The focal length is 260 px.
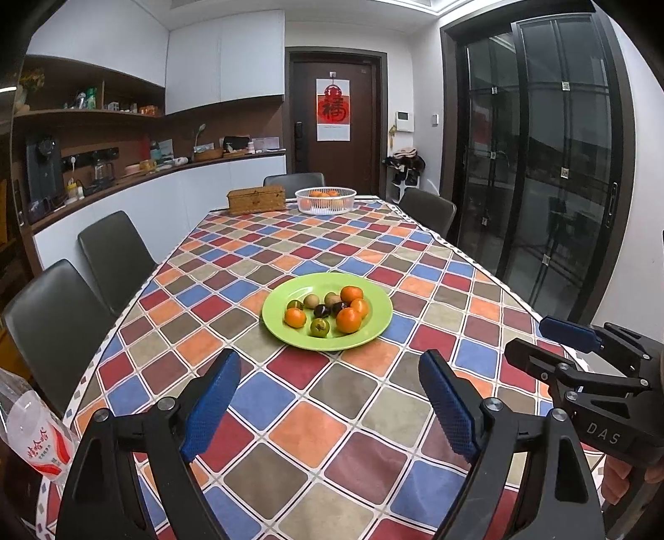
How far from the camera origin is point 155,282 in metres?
0.55

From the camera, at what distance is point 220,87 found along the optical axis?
1525mm

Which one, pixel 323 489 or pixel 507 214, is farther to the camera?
pixel 507 214

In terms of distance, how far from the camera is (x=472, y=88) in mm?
1416

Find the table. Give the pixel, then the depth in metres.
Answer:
(316, 442), 0.233 metres

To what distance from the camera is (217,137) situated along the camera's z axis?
1938 millimetres

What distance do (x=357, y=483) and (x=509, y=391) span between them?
242mm

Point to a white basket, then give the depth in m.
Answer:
(326, 206), 1.002 m

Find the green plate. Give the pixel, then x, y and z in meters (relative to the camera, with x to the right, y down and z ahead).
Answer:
(375,329), at (0.065, 0.090, 0.378)

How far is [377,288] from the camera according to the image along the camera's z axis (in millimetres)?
479

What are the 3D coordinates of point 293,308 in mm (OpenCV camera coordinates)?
(-60, 61, 402)

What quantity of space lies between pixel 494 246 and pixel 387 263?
141.2cm

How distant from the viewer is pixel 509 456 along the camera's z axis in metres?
0.04

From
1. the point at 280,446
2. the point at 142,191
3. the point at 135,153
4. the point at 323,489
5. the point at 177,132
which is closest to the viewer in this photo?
the point at 323,489

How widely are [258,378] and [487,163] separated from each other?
1.95 metres

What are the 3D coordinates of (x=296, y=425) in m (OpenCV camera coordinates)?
(-0.040, 0.176, 0.251)

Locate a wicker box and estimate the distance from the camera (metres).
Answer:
(256, 200), 1.052 metres

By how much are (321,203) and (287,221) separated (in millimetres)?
154

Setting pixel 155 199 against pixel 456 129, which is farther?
pixel 456 129

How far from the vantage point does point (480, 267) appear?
1.977ft

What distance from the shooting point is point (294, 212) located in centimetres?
106.1
